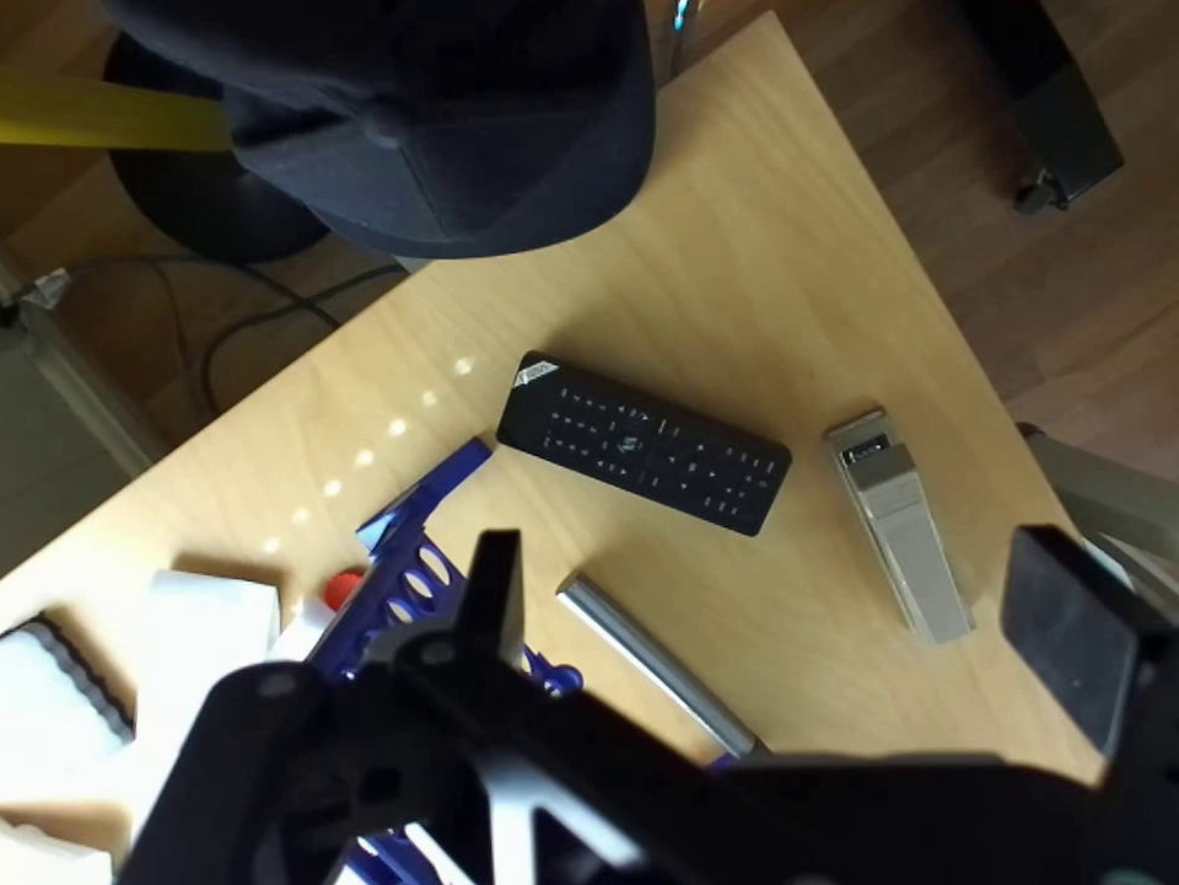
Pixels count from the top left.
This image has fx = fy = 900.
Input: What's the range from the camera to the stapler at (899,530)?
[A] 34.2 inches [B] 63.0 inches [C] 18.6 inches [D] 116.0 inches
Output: C
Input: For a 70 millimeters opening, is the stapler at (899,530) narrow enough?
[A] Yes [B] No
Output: A
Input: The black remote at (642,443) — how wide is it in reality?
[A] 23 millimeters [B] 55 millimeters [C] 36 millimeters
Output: B
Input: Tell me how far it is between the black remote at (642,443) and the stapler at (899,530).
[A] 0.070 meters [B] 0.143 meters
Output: B
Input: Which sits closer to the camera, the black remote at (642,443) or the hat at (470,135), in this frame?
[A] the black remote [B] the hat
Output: B
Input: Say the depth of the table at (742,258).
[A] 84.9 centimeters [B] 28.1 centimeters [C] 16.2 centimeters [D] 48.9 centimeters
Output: D
